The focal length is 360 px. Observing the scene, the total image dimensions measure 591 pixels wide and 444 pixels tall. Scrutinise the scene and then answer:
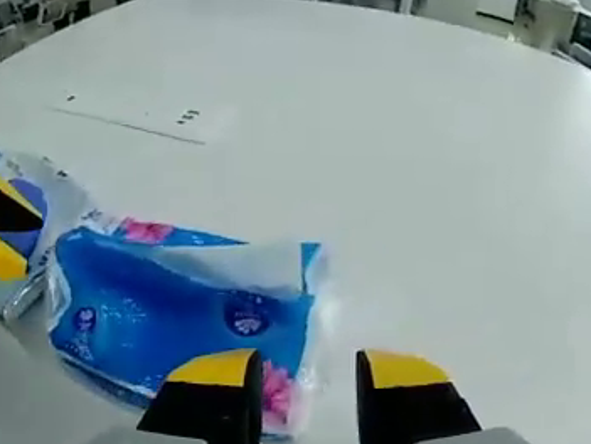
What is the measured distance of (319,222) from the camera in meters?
0.242

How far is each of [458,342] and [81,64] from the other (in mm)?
644

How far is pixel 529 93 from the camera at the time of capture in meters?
0.422

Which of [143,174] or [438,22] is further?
[438,22]

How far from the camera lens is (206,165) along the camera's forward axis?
28.5cm

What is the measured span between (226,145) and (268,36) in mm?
333

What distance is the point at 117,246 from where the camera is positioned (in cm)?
16.0

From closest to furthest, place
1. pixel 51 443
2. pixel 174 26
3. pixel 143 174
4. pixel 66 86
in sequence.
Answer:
pixel 51 443 → pixel 143 174 → pixel 66 86 → pixel 174 26

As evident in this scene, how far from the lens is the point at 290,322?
161 mm

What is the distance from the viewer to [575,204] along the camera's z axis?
256mm

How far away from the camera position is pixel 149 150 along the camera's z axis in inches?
11.85

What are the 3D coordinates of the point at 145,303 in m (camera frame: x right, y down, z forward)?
(-0.073, 0.041, 0.162)

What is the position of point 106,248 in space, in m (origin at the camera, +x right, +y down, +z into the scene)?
(-0.094, 0.014, 0.160)

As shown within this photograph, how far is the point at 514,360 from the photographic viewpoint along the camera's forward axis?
167mm

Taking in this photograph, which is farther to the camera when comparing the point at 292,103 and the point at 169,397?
the point at 292,103

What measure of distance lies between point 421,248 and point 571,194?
188mm

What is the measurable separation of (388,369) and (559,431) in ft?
0.511

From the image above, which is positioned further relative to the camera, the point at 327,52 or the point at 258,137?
the point at 327,52

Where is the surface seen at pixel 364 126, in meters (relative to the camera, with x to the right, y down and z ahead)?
(0.066, -0.090, 0.328)

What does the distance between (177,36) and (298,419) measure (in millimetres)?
625

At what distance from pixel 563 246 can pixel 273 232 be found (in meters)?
0.225

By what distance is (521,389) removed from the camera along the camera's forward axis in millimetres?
154

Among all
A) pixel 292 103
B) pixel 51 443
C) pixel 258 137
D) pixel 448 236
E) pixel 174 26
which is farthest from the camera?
pixel 174 26
